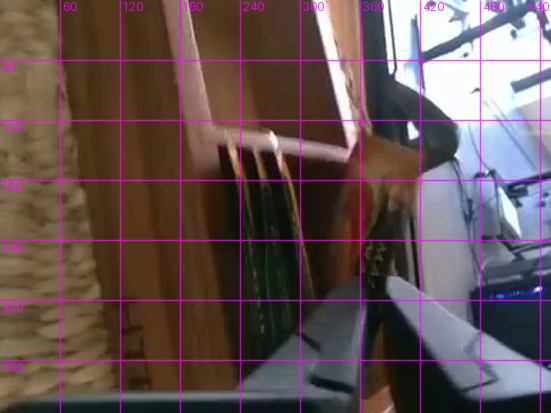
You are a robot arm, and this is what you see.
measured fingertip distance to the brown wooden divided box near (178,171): 6 cm.
